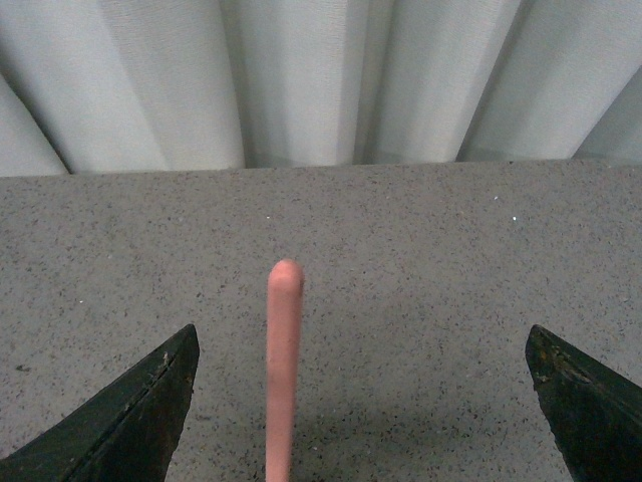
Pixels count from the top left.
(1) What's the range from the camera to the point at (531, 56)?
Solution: 37.1 cm
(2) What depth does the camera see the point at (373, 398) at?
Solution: 27.1 cm
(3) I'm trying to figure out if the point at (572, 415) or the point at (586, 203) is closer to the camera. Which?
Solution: The point at (572, 415)
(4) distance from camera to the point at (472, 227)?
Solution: 35.7 cm
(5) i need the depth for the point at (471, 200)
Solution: 37.4 cm
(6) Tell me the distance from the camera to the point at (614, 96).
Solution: 35.8 cm
